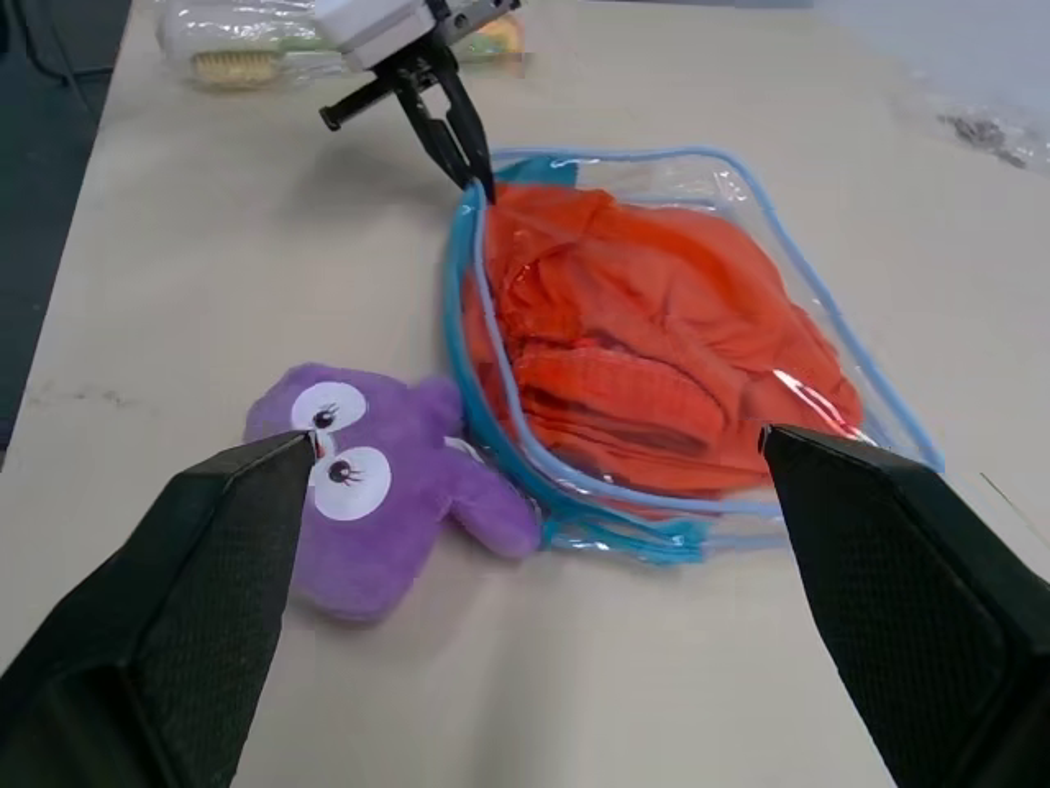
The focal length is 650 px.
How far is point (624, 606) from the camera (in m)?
0.240
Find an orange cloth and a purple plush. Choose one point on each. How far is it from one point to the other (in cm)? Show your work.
Orange cloth: at (650, 320), depth: about 29.0 cm
Purple plush: at (391, 471), depth: about 20.9 cm
Difference across the image: about 11.6 cm
Depth difference = 29.0 - 20.9 = 8.1 cm
Distance = sqrt(difference across the image^2 + depth difference^2) = sqrt(11.6^2 + 8.1^2) = 14.1 cm
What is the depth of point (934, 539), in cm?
6.4
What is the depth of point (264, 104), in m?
0.446
